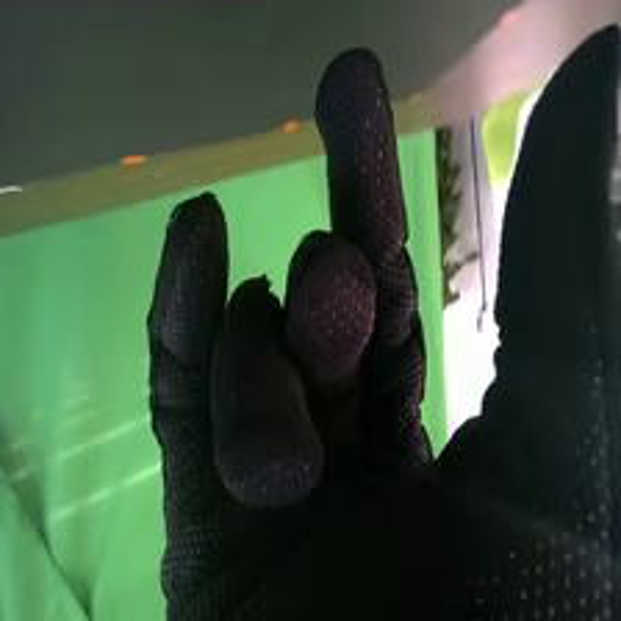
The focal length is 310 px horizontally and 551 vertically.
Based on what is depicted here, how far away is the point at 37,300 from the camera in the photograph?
1049mm

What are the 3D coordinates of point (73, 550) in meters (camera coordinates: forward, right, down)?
(1.076, -0.832, 0.472)

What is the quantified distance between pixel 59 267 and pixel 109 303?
166 mm

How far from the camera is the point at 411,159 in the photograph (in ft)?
4.702

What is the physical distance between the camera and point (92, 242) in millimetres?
1095

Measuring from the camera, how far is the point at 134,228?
1.128 metres

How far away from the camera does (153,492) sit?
1.158m

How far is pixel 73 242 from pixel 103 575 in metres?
0.666

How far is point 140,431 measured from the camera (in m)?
1.146

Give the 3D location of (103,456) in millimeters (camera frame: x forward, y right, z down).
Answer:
(1104, -745, 295)

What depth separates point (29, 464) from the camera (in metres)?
1.039

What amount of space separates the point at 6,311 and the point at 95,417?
1.066 feet

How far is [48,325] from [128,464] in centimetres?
37.6

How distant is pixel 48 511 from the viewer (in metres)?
1.056

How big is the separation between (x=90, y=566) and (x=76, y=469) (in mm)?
198

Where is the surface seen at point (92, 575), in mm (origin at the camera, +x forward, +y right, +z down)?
(1088, -774, 526)

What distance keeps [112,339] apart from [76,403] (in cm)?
16.7

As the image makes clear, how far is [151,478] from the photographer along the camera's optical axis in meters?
1.159
